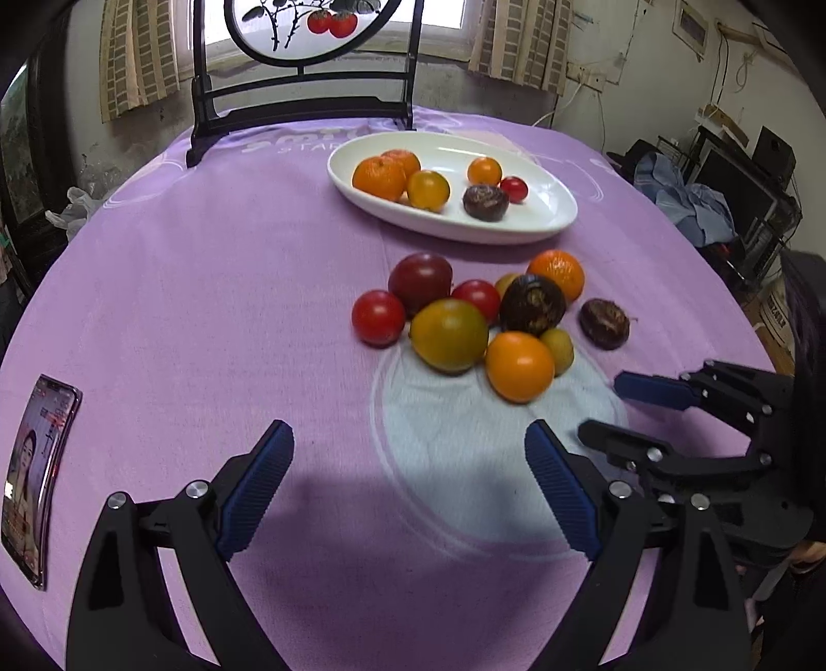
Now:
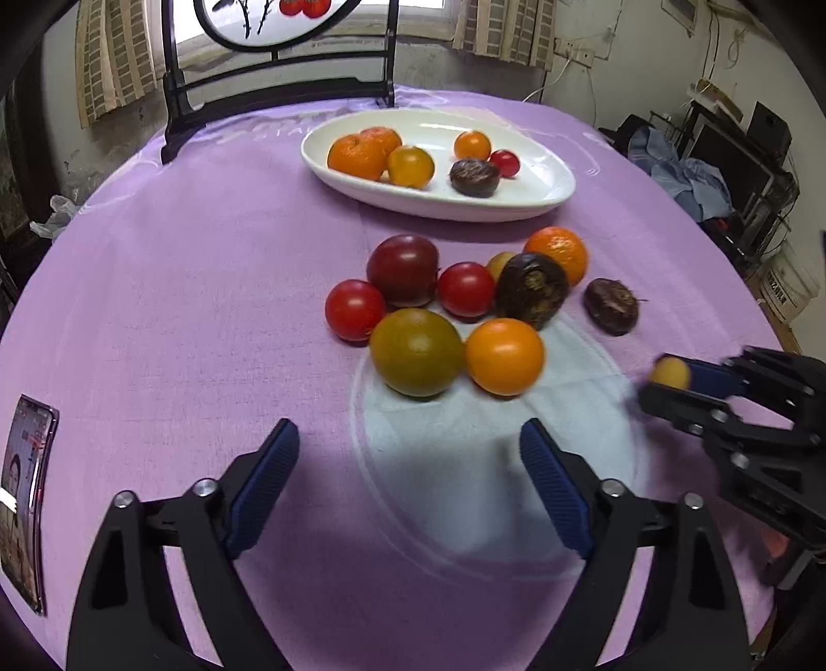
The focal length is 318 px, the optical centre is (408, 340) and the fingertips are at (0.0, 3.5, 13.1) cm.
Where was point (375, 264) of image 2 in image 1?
[396, 278]
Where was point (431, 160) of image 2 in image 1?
[447, 185]
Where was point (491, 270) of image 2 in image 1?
[498, 288]
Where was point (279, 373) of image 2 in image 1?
[307, 369]
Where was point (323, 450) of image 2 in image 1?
[344, 436]
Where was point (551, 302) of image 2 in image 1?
[548, 318]
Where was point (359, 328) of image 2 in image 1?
[381, 332]
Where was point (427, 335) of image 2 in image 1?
[441, 340]
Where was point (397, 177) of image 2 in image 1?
[415, 199]
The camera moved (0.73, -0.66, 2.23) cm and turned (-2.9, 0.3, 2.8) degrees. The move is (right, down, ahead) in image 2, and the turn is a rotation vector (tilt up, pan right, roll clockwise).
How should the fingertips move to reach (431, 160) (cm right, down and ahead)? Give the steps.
Match in image 1: (447, 185)
Lens distortion: too large to triangulate
Depth by eye: about 21.9 cm
Right of the camera: about 1.8 cm
Down from the camera: about -14.0 cm
Offset = (right, down, depth) - fingertips = (1.8, -14.0, 21.9) - (0.0, 3.5, 13.1) = (1.8, -17.5, 8.8) cm
If I closed now, would that point be between the fingertips? no
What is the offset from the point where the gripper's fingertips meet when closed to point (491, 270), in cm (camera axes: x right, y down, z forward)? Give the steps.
Match in image 1: (498, 288)
Lens distortion: small
Without the rotation = (498, 288) rotated by (2.9, -0.3, -2.8) degrees = (494, 267)
Shift in x = 494 - 491 = 3 px, too small to triangulate
Depth by eye: about 17.5 cm
Right of the camera: about 4.8 cm
Down from the camera: about -4.0 cm
Offset = (right, down, depth) - fingertips = (4.8, -4.0, 17.5) - (0.0, 3.5, 13.1) = (4.8, -7.5, 4.4) cm
If I closed now, would that point be between the fingertips? no
